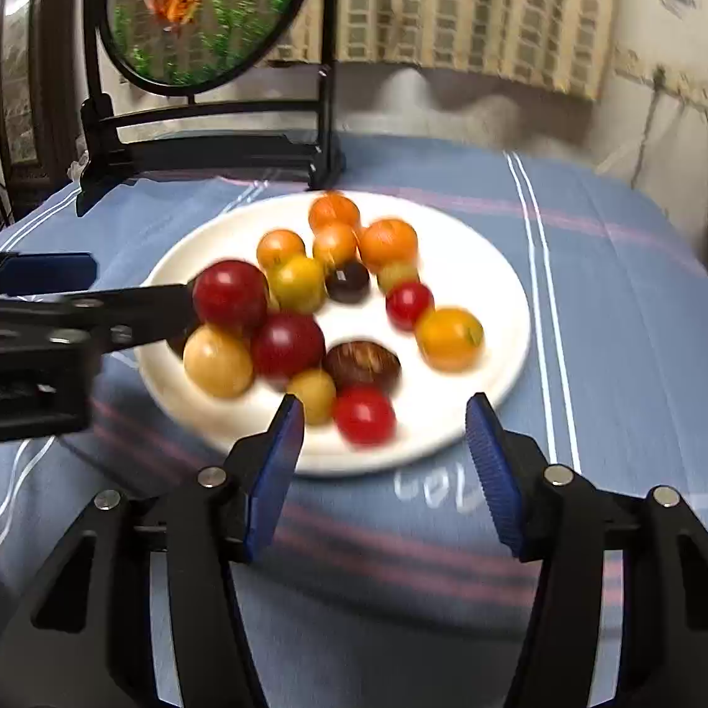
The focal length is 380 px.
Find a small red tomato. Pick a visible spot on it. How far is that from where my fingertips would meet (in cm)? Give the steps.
Where the fingertips would meet: at (390, 410), depth: about 12.9 cm
Small red tomato: at (362, 411), depth: about 16.7 cm
Ahead = object depth - fingertip depth = 16.7 - 12.9 = 3.8 cm
Right of the fingertips: about -1.2 cm
Down from the fingertips: about 1.1 cm
Straight-line distance = sqrt(ahead^2 + right^2 + down^2) = sqrt(3.8^2 + (-1.2)^2 + 1.1^2) = 4.1 cm
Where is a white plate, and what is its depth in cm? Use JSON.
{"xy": [462, 268], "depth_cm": 28.3}
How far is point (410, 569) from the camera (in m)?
0.14
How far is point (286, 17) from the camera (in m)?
0.30
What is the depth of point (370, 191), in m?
0.40
